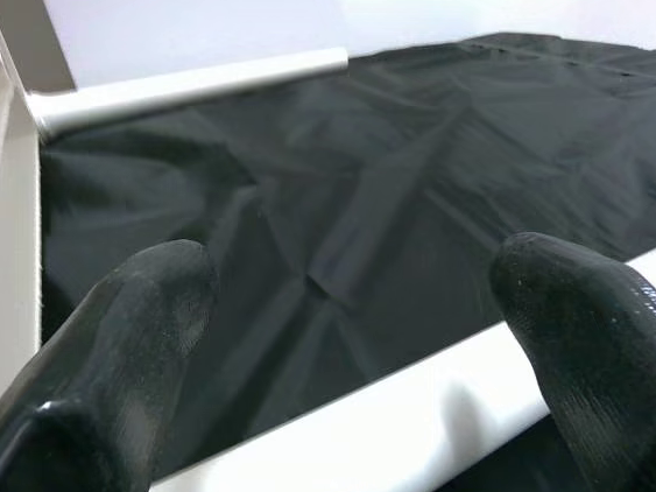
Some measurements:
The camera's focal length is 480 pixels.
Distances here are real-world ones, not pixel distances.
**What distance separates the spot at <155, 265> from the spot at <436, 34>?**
85.4 cm.

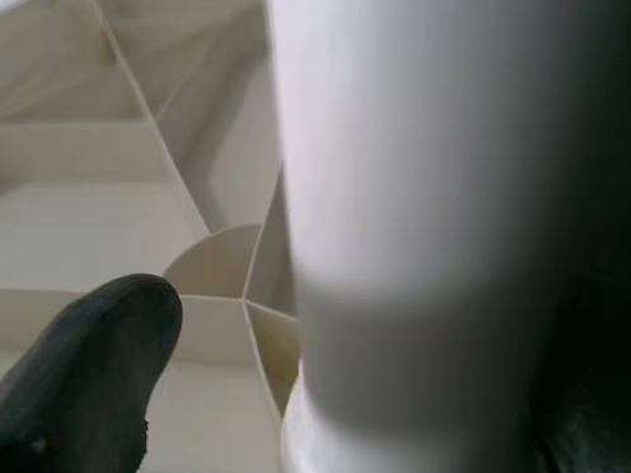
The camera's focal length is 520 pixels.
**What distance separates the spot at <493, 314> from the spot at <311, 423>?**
3.8 cm.

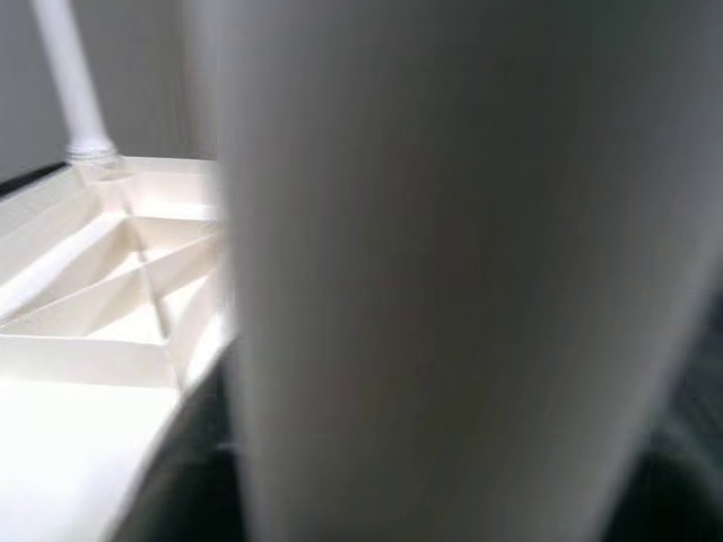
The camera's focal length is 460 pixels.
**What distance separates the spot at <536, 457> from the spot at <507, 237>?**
3.4 cm.

